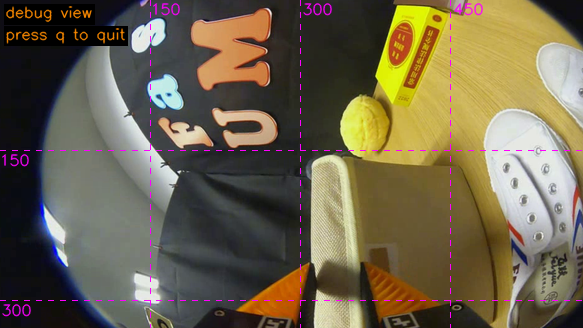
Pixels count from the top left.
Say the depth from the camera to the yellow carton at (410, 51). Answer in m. About 0.288m
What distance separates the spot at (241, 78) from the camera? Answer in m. About 0.737m
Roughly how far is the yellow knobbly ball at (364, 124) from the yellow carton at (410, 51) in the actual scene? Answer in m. About 0.237m
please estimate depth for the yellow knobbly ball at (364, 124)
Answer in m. About 0.471m
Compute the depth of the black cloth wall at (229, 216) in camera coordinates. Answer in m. About 1.173m
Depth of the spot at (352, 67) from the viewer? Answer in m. About 0.643m
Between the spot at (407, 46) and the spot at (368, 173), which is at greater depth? The spot at (407, 46)
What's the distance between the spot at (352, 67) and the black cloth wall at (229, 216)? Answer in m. About 1.104m
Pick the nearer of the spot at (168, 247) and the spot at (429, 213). The spot at (429, 213)
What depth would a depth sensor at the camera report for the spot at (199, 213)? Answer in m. About 1.179m
